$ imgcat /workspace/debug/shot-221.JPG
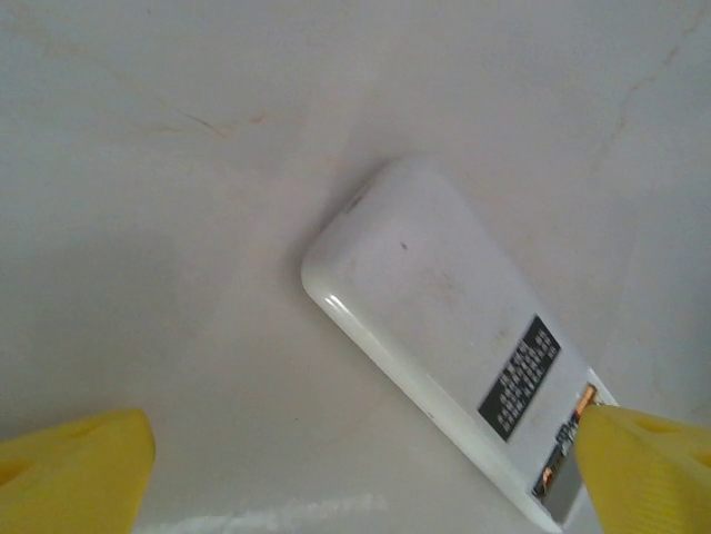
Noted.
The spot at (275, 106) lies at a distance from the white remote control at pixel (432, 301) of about 0.067 m.
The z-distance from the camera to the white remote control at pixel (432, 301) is 0.117 m.
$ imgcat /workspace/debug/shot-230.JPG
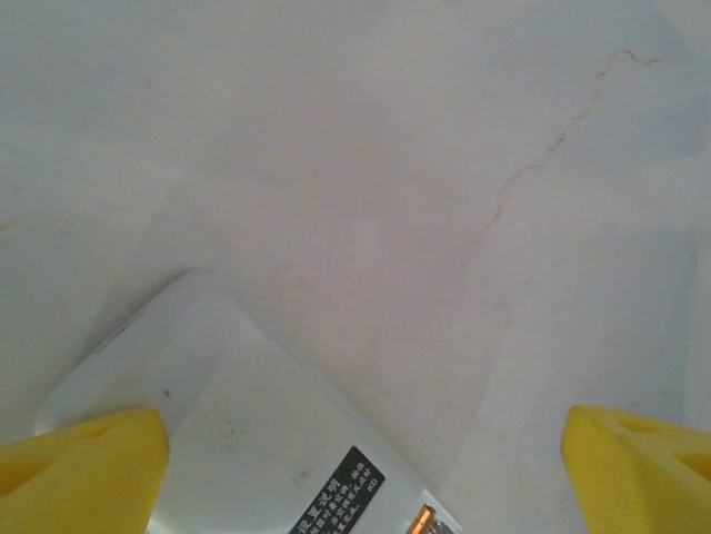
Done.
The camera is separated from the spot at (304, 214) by 0.135 m.
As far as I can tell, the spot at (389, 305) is 0.154 m from the camera.
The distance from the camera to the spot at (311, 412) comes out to 0.116 m.
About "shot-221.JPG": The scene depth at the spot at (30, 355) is 0.089 m.
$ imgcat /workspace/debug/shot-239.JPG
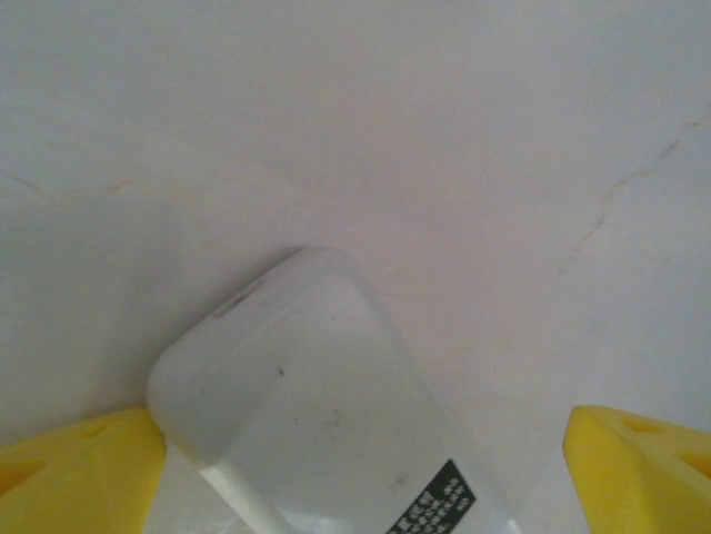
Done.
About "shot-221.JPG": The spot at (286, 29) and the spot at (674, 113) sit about 0.204 m from each other.
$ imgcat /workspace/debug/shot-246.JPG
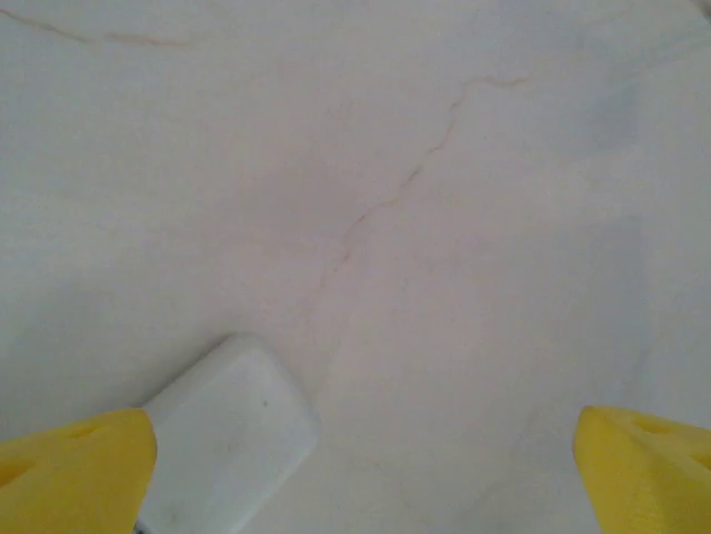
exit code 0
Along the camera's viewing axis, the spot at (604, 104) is 0.364 m out.
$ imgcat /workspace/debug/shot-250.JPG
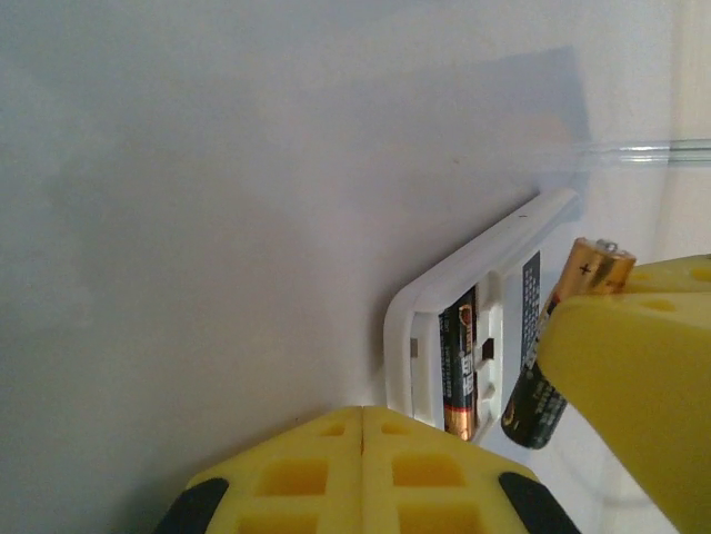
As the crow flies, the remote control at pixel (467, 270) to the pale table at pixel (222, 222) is 0.065 m.
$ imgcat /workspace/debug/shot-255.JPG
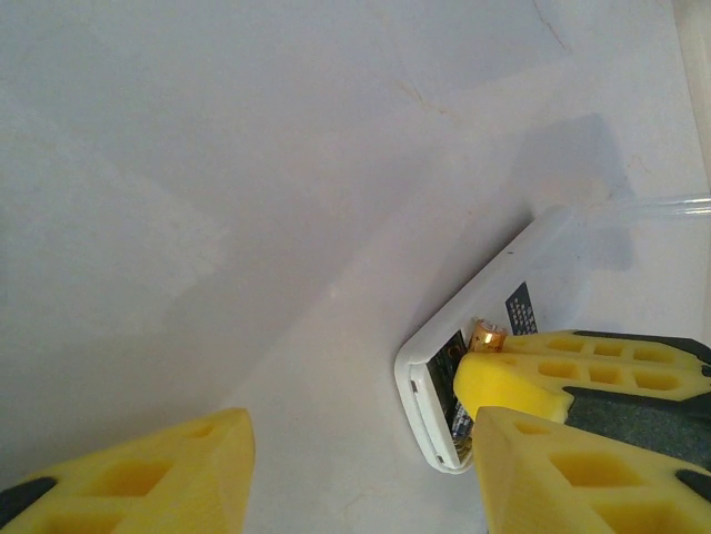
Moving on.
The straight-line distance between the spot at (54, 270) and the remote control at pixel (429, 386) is 0.104 m.
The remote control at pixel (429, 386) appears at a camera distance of 0.137 m.
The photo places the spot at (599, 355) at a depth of 0.140 m.
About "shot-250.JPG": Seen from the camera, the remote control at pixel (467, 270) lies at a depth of 0.109 m.
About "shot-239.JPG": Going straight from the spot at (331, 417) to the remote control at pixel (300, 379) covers 0.012 m.
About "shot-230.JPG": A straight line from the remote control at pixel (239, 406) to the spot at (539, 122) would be 0.183 m long.
